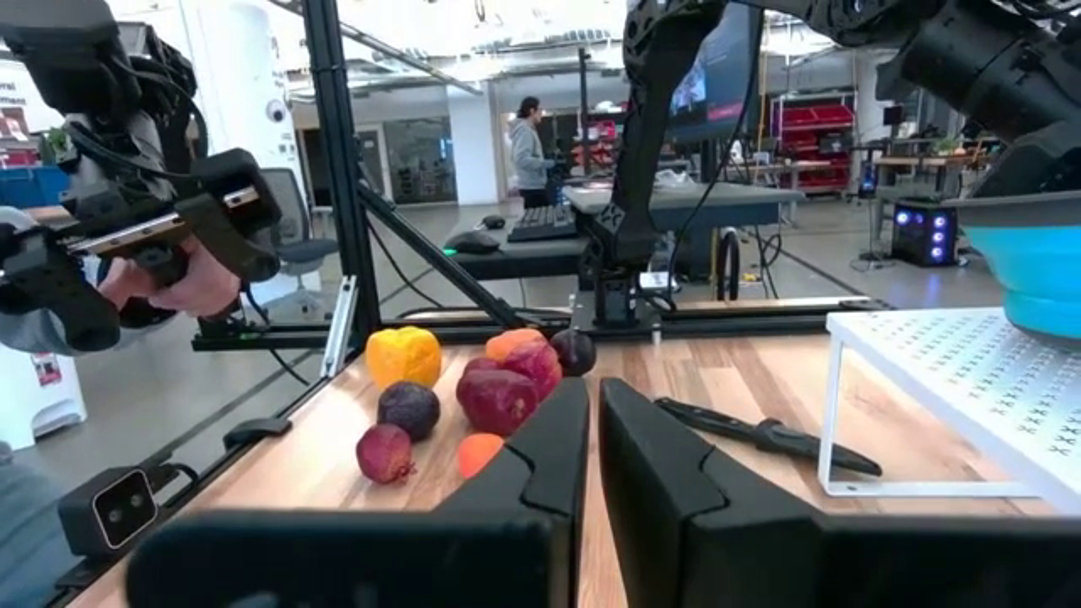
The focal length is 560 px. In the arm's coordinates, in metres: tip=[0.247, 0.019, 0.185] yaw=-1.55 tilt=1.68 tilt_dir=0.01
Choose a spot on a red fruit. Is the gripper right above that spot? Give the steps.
Red fruit: pixel (384, 448)
Spot straight below the gripper: below the picture
Gap right in the picture ≈ -0.149 m
Gap up in the picture ≈ 0.304 m
Picture right, in the arm's axes = (cos(yaw), sin(yaw)) = (cos(-1.55), sin(-1.55)) = (0.021, -1.000)
Picture up, in the arm's axes = (-sin(yaw), cos(yaw)) = (1.000, 0.021)
Move = gap right · picture right + gap up · picture up = -0.149 · (0.021, -1.000) + 0.304 · (1.000, 0.021) = (0.301, 0.155) m
Goal = tip + move = (0.247, 0.019) + (0.301, 0.155) = (0.548, 0.174) m
Distance to move = √(0.301² + 0.155²) = 0.339 m
Lined up (within 0.02 m)? 0.339 ≥ 0.02, so no
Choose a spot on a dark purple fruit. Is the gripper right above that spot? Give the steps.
Dark purple fruit: pixel (407, 399)
Spot straight below the gripper: below the picture
Gap right in the picture ≈ -0.143 m
Gap up in the picture ≈ 0.371 m
Picture right, in the arm's axes = (cos(yaw), sin(yaw)) = (cos(-1.55), sin(-1.55)) = (0.021, -1.000)
Picture up, in the arm's axes = (-sin(yaw), cos(yaw)) = (1.000, 0.021)
Move = gap right · picture right + gap up · picture up = -0.143 · (0.021, -1.000) + 0.371 · (1.000, 0.021) = (0.368, 0.151) m
Goal = tip + move = (0.247, 0.019) + (0.368, 0.151) = (0.615, 0.170) m
Distance to move = √(0.368² + 0.151²) = 0.398 m
Lined up (within 0.02 m)? 0.398 ≥ 0.02, so no
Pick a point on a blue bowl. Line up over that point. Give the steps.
Blue bowl: pixel (1034, 254)
Spot straight below the gripper: below the picture
Gap right in the picture ≈ 0.226 m
Gap up in the picture ≈ 0.161 m
Picture right, in the arm's axes = (cos(yaw), sin(yaw)) = (cos(-1.55), sin(-1.55)) = (0.021, -1.000)
Picture up, in the arm's axes = (-sin(yaw), cos(yaw)) = (1.000, 0.021)
Move = gap right · picture right + gap up · picture up = 0.226 · (0.021, -1.000) + 0.161 · (1.000, 0.021) = (0.166, -0.223) m
Goal = tip + move = (0.247, 0.019) + (0.166, -0.223) = (0.413, -0.204) m
Distance to move = √(0.166² + (-0.223)²) = 0.278 m
Lined up to begin with (within 0.02 m)? 0.278 ≥ 0.02, so no
